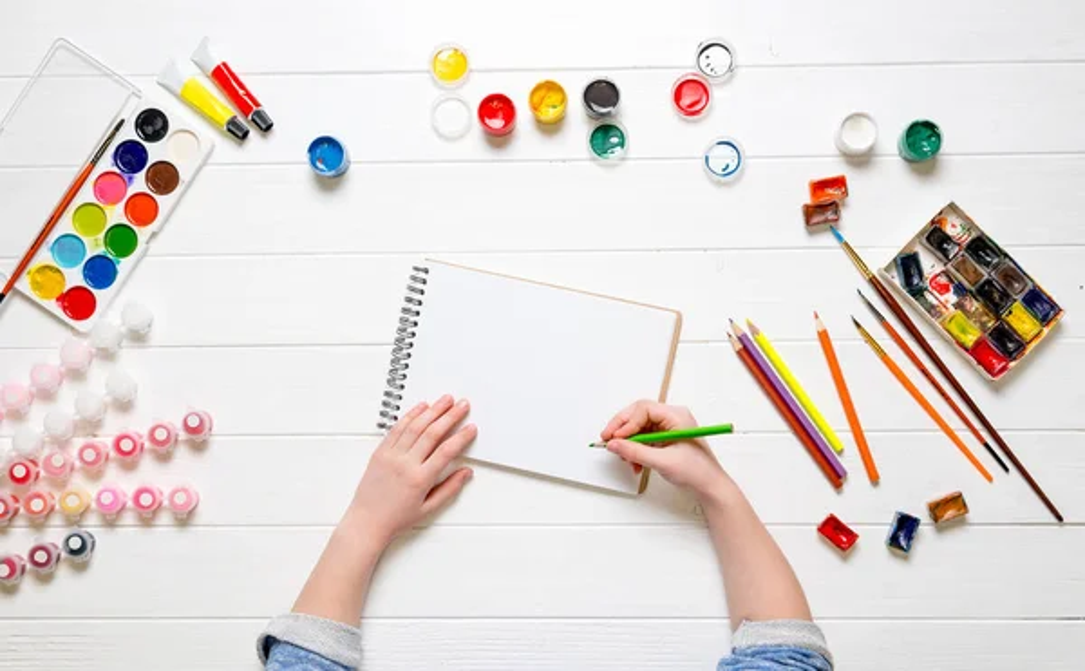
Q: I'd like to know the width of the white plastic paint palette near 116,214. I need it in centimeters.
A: 7.8 cm.
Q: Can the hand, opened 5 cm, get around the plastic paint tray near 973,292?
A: No.
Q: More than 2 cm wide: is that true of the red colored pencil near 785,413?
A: No.
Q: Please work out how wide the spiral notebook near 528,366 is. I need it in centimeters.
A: 16.2 cm.
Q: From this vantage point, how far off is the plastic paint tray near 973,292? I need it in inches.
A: 49.4 in.
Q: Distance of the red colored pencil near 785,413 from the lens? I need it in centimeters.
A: 125.2 cm.
